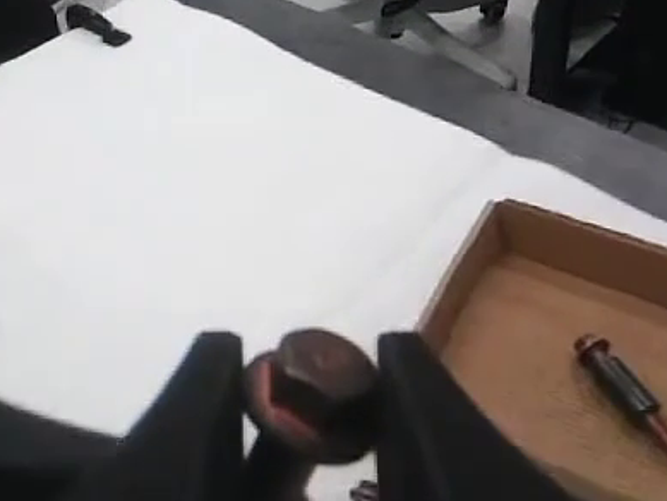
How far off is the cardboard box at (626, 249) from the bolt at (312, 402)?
0.433 metres or so.
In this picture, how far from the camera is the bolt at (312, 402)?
Looks like 0.112 metres.
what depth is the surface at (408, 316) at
That's 0.521 metres.
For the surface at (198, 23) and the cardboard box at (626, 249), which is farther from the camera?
That would be the surface at (198, 23).
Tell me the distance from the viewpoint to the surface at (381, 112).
Around 0.661 metres.
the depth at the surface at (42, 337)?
It's about 0.519 metres away.
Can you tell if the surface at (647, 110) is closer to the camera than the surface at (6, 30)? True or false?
false
